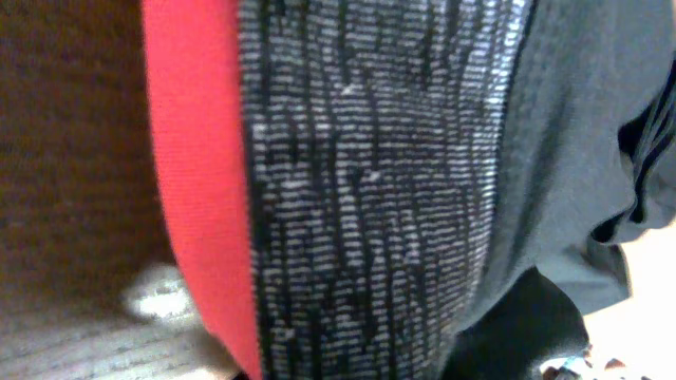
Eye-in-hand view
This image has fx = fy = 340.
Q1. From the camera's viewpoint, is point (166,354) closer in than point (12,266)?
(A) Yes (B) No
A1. B

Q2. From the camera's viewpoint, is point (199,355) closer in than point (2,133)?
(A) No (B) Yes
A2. A

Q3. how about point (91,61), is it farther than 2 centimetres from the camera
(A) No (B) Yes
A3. B

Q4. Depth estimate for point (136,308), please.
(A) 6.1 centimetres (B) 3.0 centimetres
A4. A

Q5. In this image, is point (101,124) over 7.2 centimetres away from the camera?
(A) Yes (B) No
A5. B

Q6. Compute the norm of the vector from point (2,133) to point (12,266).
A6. 1.9 centimetres

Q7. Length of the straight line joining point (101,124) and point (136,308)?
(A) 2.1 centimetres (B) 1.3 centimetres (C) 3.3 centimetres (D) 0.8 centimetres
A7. C

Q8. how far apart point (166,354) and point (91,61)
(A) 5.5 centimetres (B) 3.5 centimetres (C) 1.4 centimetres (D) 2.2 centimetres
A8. A

